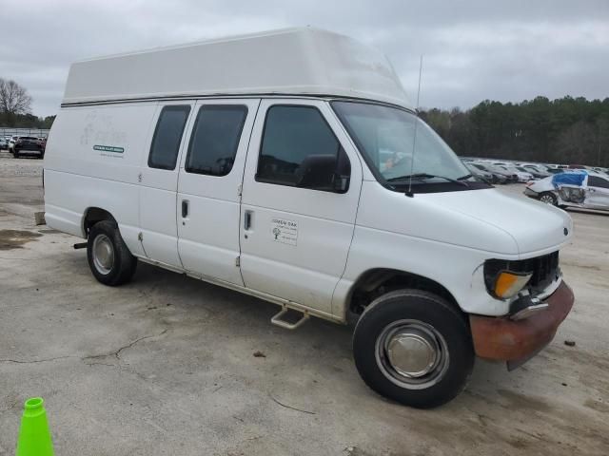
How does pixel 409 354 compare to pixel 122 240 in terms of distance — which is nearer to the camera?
pixel 409 354

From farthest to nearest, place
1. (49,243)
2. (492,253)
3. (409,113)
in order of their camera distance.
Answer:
(49,243)
(409,113)
(492,253)

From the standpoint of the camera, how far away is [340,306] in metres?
3.93

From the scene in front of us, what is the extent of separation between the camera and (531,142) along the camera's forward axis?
75.8 metres

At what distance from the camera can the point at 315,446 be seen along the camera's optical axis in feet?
10.3

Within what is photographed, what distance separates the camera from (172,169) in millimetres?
5027

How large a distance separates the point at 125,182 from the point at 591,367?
5.00 metres

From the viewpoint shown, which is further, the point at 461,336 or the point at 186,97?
the point at 186,97

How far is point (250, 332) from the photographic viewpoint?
193 inches

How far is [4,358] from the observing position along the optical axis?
4.08 meters

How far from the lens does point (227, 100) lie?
15.3ft

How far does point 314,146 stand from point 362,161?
47 cm

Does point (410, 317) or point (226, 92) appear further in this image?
point (226, 92)

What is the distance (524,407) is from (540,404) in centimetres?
16

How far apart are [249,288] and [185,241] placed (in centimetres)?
89

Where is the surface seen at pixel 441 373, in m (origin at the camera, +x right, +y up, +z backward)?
(0.95, -1.02, -3.50)

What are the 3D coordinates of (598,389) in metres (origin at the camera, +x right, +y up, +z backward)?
(2.41, -1.32, -4.11)

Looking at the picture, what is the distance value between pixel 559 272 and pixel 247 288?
106 inches

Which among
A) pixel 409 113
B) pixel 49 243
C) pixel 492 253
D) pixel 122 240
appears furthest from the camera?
pixel 49 243

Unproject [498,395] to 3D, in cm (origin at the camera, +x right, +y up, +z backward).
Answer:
(152, -132, -393)

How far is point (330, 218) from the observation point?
12.7 feet

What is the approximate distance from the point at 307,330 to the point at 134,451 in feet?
7.59

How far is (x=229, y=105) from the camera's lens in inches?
183
